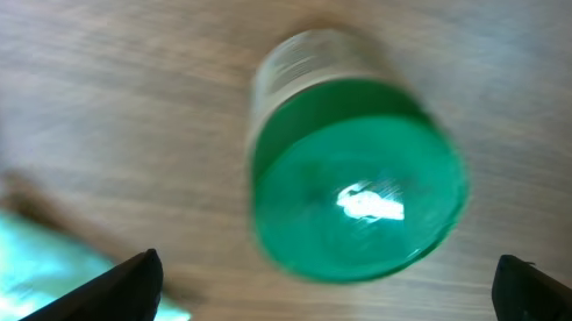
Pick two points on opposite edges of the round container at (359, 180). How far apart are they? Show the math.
Actual span: about 6.0 cm
Edges: (256, 231), (413, 98)
Span in the image = sqrt((413 - 256)^2 + (231 - 98)^2) = 206 px
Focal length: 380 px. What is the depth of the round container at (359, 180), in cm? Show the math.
Depth = focal length * actual span / span in the image = 380 * 6.0 / 206 = 11.1 cm
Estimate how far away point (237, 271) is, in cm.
23.9
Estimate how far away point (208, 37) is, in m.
0.16
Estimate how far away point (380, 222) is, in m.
0.12
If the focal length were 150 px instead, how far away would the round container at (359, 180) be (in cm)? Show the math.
Depth = focal length * actual span / span in the image = 150 * 6.0 / 206 = 4.4 cm
